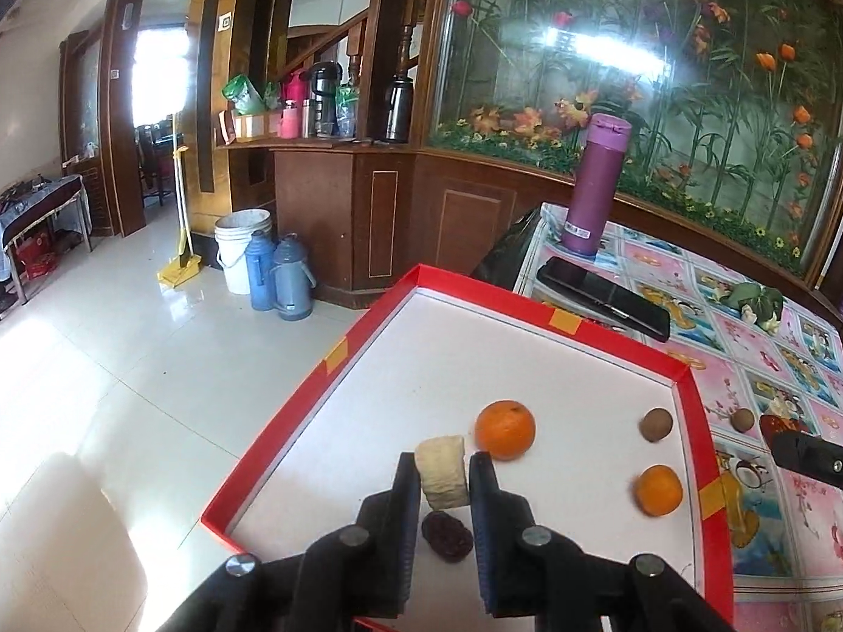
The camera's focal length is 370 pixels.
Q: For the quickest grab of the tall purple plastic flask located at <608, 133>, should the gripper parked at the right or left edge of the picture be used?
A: right
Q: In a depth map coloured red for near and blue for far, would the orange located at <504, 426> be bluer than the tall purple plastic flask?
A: no
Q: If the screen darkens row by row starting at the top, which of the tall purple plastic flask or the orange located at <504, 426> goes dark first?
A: the tall purple plastic flask
